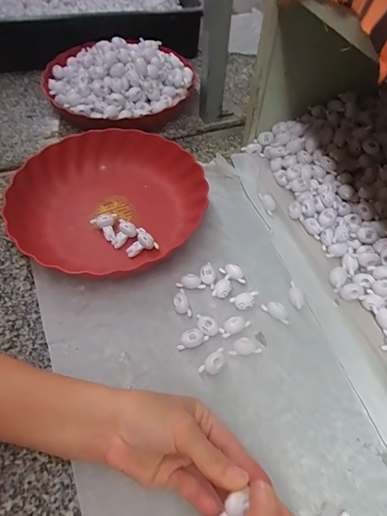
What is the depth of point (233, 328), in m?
0.37
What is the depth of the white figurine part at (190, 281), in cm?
40.5
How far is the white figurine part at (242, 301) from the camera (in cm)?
39.2
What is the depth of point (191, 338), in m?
0.36
